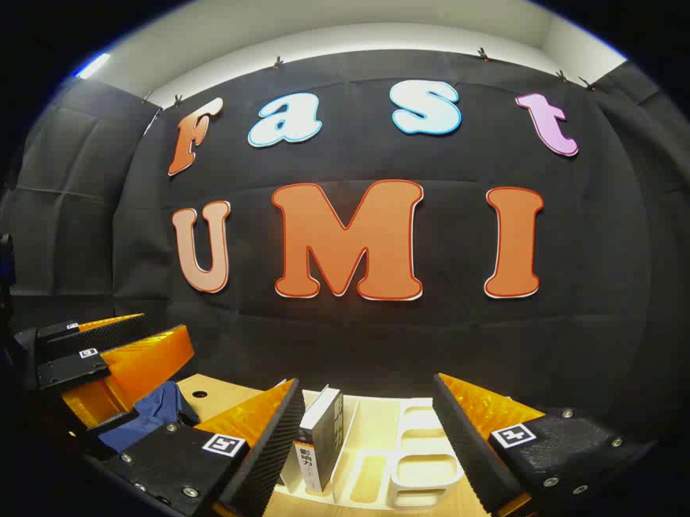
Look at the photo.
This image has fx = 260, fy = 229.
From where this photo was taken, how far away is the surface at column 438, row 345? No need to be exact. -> Close to 56 cm.
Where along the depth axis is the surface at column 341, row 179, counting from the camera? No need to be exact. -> It's 57 cm away.
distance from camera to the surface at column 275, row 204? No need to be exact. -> Around 60 cm.
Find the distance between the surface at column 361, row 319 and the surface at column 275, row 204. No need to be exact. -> I'd say 39 cm.
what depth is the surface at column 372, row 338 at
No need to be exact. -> Estimated at 59 cm.
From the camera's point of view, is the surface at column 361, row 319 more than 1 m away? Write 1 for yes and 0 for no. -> 0
